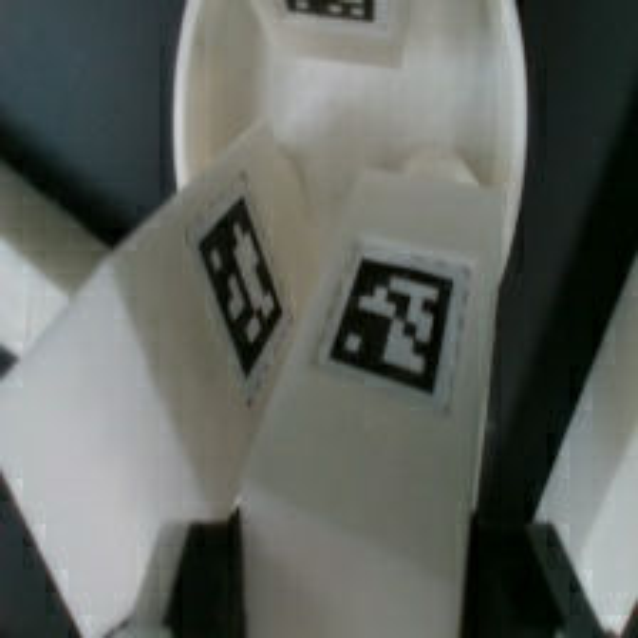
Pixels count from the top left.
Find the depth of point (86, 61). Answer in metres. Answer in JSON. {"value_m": 0.168}
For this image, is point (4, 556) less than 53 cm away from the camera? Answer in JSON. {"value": true}
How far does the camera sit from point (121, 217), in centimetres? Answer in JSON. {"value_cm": 17.8}
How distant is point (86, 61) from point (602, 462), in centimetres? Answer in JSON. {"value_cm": 19.5}
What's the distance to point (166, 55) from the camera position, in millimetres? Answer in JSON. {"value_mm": 164}
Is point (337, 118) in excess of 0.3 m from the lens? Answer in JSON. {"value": false}
